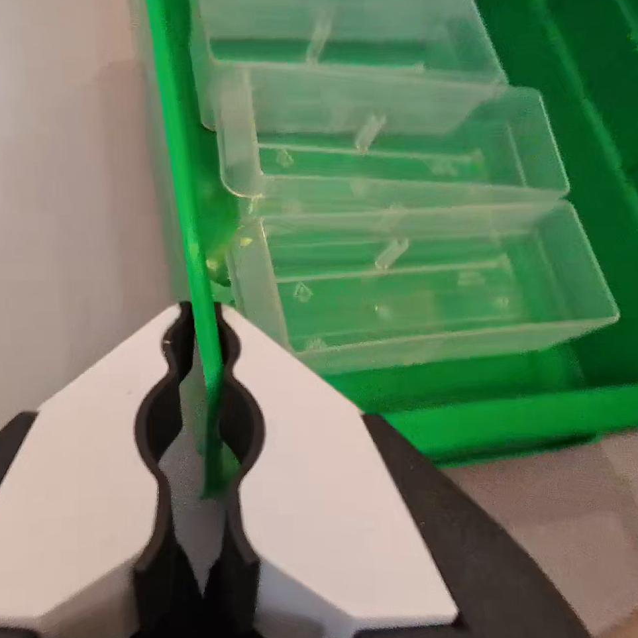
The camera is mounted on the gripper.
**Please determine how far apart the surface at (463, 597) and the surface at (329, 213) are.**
~18.3 cm

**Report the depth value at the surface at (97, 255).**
~23.8 cm

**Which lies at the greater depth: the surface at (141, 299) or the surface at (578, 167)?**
The surface at (578, 167)

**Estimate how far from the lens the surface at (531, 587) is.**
~7.3 cm

